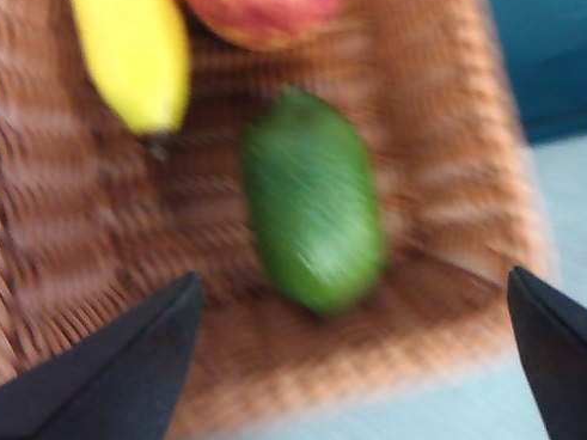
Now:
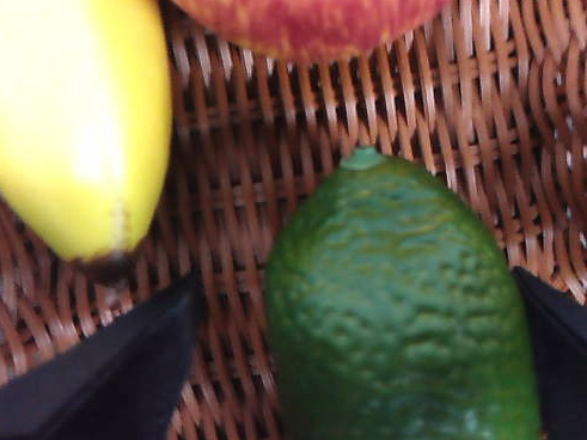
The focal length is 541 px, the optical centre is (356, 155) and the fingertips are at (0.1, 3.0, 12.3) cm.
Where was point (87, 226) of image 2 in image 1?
[151, 114]
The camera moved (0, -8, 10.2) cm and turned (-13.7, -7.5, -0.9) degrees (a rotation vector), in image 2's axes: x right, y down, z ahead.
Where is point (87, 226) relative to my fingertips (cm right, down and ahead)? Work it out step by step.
Same point in image 1: (151, 114)
Lens distortion: small
Corrected for the turn = (151, 114) rotated by (13.7, 7.5, 0.9) degrees = (223, -20)
Parallax in y = -20 − 226 = -246 px
Pixels from centre = -20 − 155 = -175 px
Depth = (focal length × move down − pixels from centre × move ahead) ÷ parallax = (541 × (-8) − (-175) × 10.2) ÷ (-246) = (-4328 − (-1785)) ÷ (-246) = -2543 ÷ (-246) = 10.3 cm
Right of the camera = (x − centre x) × depth ÷ focal length = (87 − 356) × 10.3 ÷ 541 = -5.1 cm
Down from the camera = (y − centre y) × depth ÷ focal length = (226 − 155) × 10.3 ÷ 541 = 1.4 cm
Offset = (right, down, depth) − fingertips = (-5.1, 1.4, 10.3) − (0.1, 3.0, 12.3) = (-5.2, -1.6, -2.0) cm
Between the fingers? no
